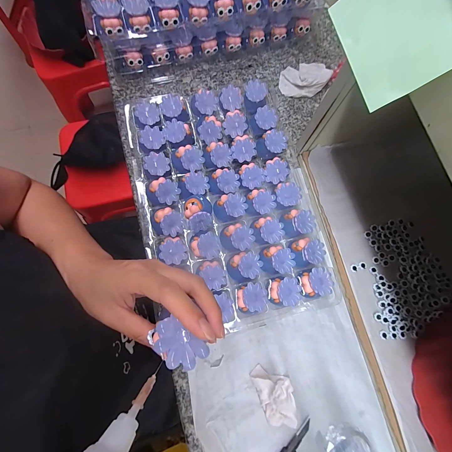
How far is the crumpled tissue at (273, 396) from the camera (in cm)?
30.8
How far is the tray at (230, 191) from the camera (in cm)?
35.7
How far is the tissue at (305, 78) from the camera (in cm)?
43.5
